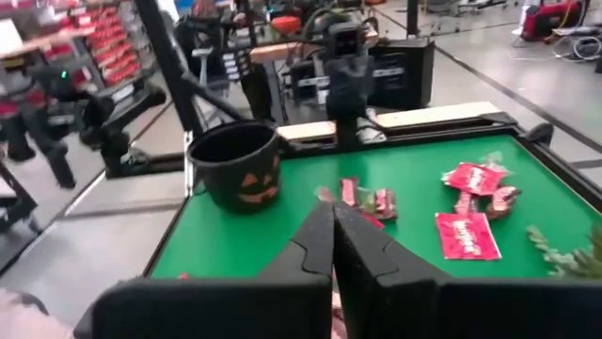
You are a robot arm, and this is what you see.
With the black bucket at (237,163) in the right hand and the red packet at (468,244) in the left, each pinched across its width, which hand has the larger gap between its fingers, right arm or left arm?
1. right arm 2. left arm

1

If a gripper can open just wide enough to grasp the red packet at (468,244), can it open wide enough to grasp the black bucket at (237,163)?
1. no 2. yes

1

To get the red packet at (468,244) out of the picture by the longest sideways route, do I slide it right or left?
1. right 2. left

2

